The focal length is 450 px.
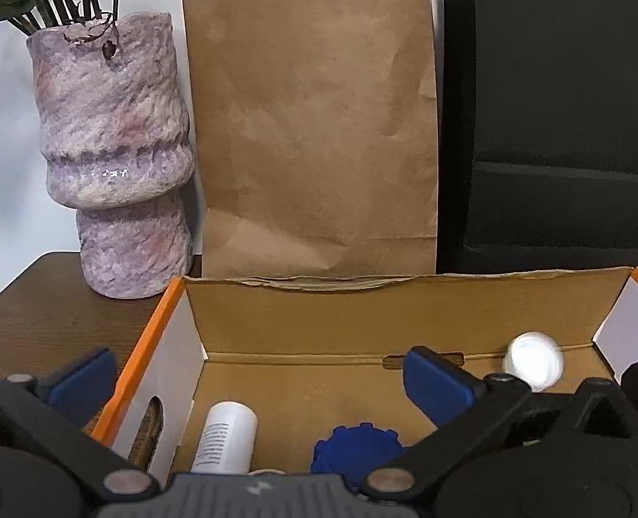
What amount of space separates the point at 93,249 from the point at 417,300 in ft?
0.886

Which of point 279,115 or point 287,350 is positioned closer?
point 287,350

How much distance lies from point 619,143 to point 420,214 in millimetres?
176

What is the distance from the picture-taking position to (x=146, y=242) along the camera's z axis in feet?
1.181

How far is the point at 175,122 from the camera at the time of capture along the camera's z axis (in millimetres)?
335

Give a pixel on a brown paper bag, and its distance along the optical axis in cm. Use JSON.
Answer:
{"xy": [312, 120], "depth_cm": 33.9}

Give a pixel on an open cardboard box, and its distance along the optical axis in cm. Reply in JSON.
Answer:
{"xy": [167, 320], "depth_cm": 24.3}

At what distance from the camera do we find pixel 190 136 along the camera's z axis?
0.384 m

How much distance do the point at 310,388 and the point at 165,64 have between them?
0.262 metres

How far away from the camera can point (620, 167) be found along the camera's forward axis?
0.951 ft

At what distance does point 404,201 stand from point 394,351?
0.121 m

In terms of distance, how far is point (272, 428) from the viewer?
255 millimetres

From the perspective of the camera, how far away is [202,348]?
0.299 meters

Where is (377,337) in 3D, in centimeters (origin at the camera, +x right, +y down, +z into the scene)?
(4.0, 5.3, 29.9)

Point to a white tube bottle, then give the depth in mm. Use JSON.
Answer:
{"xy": [225, 438], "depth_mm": 213}

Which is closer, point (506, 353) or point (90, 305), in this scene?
point (506, 353)

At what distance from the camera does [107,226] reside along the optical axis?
343 mm

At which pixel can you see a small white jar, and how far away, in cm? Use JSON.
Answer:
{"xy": [533, 361], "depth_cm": 25.9}

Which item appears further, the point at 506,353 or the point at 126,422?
the point at 506,353

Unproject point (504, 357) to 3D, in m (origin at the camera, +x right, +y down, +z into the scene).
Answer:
(0.129, 0.067, 0.287)

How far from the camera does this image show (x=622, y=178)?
293 mm
